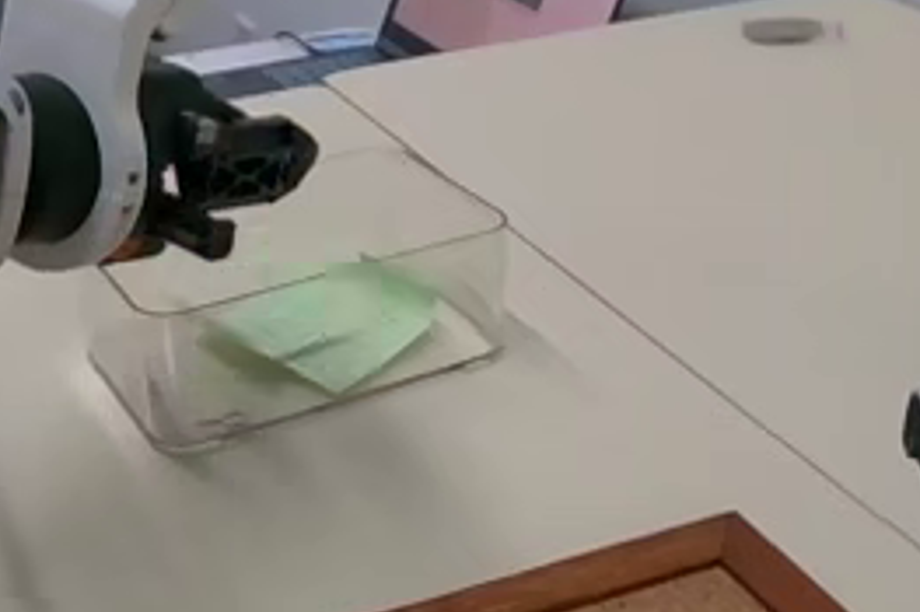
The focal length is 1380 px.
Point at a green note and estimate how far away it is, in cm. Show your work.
Pixel: (351, 319)
Edges: (261, 358), (437, 299)
Size in pixels = sqrt((437 - 261)**2 + (358 - 299)**2) = 186 px
True size ~ 7.6 cm
Distance from the camera = focal length * true size / size in pixels = 1380 * 7.6 / 186 = 56.4 cm
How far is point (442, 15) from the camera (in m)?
1.158
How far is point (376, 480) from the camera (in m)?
0.453
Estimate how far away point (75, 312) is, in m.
0.564
